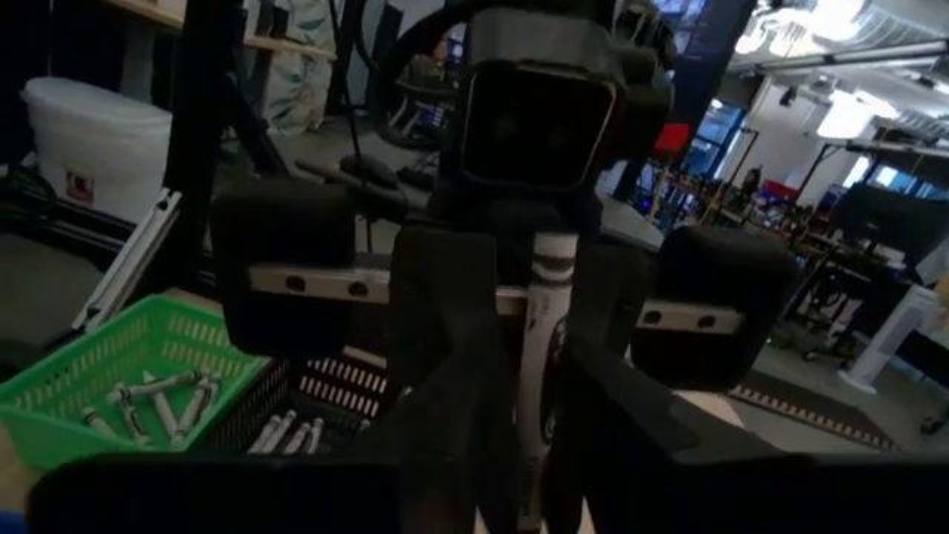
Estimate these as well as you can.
wrist view, how much up or down to line the jaws with the grey-white crayon at pixel x=269, y=429 (inches)? Digits only. Use signs: + is up.
Answer: -7.8
How much farther forward along the approach axis is the grey-white crayon at pixel x=269, y=429 than the fingertips (inches)? Digits only.
Answer: 8.6
Which direction and how far sideways to align the fingertips with the grey-white crayon at pixel x=269, y=429 (inches)? Digits only. Use signs: + is right.
Answer: -7.1
